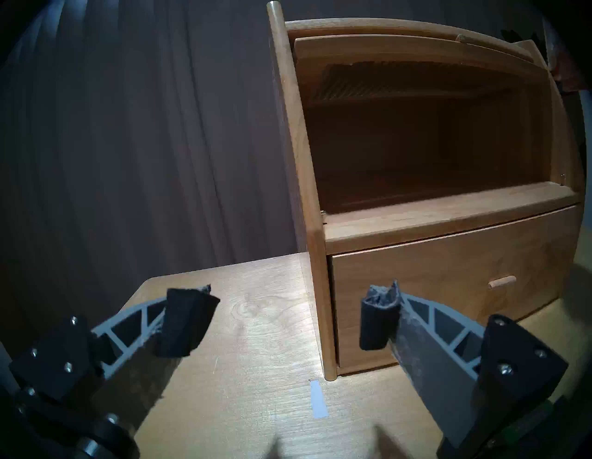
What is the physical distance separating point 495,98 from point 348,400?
1.727 ft

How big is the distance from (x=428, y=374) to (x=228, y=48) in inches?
47.59

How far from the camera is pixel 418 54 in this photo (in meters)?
0.187

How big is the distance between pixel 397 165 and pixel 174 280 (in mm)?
604

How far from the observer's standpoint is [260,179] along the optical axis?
1.043m

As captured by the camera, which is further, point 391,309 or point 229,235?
point 229,235

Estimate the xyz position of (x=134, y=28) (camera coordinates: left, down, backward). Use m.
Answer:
(0.739, -0.927, -0.779)

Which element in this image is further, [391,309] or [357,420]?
[357,420]

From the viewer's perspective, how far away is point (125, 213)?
3.350 ft

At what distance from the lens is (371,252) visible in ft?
0.617

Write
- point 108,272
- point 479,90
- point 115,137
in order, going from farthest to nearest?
1. point 108,272
2. point 115,137
3. point 479,90

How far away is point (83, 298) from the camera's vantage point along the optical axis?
3.738 ft

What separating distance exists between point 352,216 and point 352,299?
82mm

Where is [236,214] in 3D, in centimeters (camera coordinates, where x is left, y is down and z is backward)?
(27.1, -6.9, -108.0)

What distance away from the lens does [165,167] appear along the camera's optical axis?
0.981 m

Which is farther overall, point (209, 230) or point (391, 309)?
point (209, 230)

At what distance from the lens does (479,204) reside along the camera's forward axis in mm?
210

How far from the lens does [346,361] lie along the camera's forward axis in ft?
0.753

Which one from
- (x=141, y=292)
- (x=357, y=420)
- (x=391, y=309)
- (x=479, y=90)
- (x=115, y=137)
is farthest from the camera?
(x=115, y=137)

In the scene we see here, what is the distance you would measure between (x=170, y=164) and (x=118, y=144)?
279 millimetres

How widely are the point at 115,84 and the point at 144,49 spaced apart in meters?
0.208

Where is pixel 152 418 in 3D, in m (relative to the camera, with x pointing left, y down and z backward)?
(0.162, 0.218, -0.207)

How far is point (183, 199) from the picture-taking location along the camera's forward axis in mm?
1027
